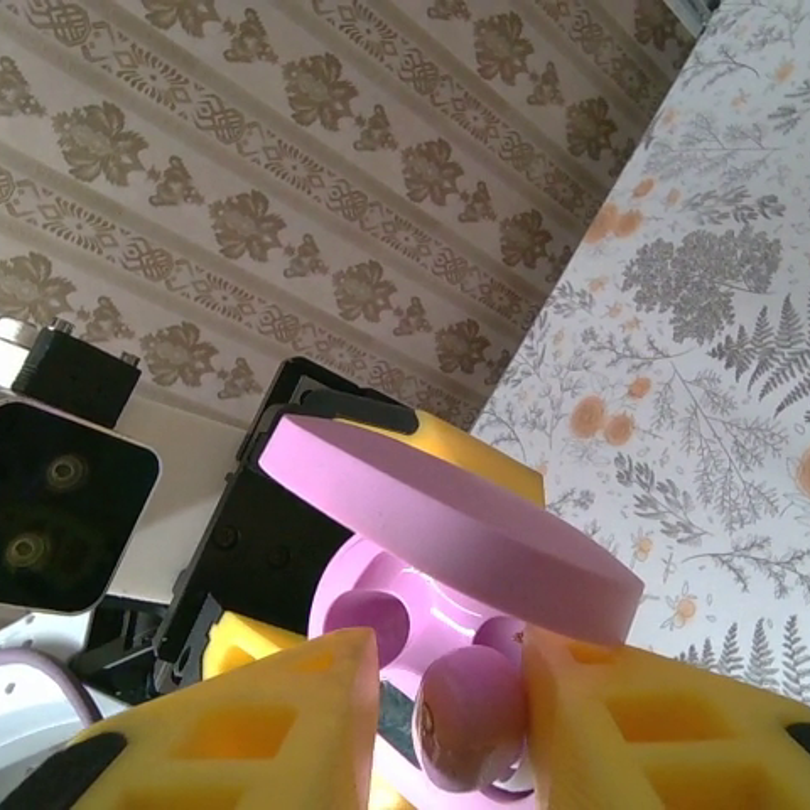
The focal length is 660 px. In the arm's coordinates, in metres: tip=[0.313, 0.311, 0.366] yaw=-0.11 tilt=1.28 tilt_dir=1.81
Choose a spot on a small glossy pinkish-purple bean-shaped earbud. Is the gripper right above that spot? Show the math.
Small glossy pinkish-purple bean-shaped earbud: at (468, 724)
Where the gripper would land: (453, 655)
Gap right in the picture: about 0.005 m
Gap up in the picture: about -0.010 m
Picture right, in the arm's axes = (cos(yaw), sin(yaw)) = (cos(-0.11), sin(-0.11)) = (0.994, -0.110)
Picture up, in the arm's axes = (-sin(yaw), cos(yaw)) = (0.110, 0.994)
Move = gap right * picture right + gap up * picture up = 0.005 * (0.994, -0.110) + (-0.010) * (0.110, 0.994) = (0.004, -0.010) m
Goal = tip + move = (0.313, 0.311) + (0.004, -0.010) = (0.317, 0.301) m
Distance to move = sqrt(0.004^2 + (-0.010)^2) = 0.011 m
Lined up (within 0.02 m)? 0.011 < 0.02, so yes
